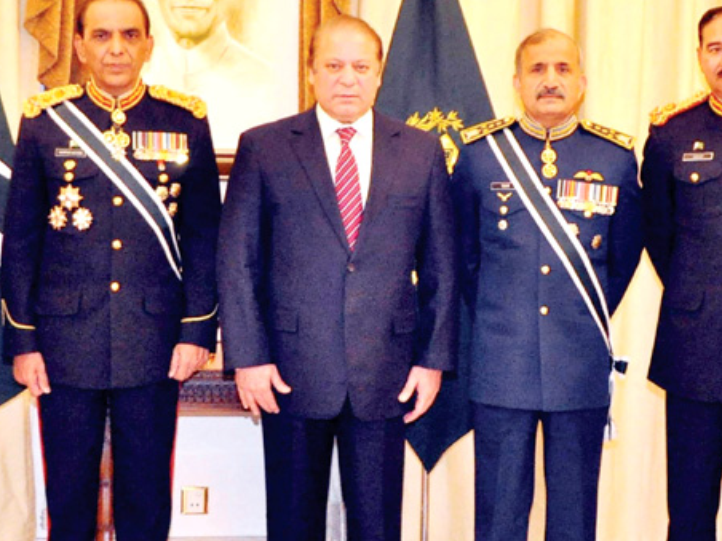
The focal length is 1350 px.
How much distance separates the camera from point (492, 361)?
3396 millimetres

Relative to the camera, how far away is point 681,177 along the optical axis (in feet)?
11.1

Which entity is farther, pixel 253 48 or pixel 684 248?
pixel 253 48

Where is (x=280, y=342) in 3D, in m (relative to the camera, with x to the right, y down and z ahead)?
(-0.20, 0.18, 3.33)

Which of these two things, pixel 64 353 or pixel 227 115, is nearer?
pixel 64 353

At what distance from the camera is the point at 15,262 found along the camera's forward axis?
3362 millimetres

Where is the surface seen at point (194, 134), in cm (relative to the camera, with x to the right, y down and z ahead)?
(-43, -35, 350)

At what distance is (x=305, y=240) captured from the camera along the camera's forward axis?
3322mm

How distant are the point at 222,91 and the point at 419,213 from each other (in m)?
1.53

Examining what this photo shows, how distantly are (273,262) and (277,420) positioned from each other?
1.31 feet

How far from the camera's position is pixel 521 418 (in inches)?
134

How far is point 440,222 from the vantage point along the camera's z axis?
3.38m

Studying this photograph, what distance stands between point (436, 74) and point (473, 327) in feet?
3.77

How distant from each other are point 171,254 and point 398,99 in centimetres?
117

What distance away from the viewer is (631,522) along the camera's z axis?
185 inches

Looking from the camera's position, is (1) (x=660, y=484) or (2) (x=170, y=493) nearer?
(2) (x=170, y=493)

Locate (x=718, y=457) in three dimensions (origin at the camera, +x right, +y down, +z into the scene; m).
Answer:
(0.90, 0.47, 3.38)

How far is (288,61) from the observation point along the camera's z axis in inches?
185

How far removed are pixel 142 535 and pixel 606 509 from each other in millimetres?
1881

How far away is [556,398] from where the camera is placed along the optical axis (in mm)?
3351

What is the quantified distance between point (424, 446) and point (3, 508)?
56.6 inches
